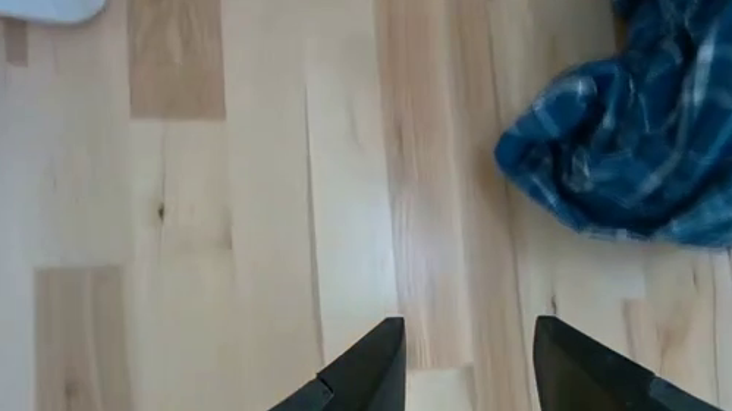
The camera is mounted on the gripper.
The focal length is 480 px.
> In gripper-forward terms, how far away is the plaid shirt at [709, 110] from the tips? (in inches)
Approx. 5.1 inches
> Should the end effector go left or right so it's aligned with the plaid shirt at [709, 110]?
Right
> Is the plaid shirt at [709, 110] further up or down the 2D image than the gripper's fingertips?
Up
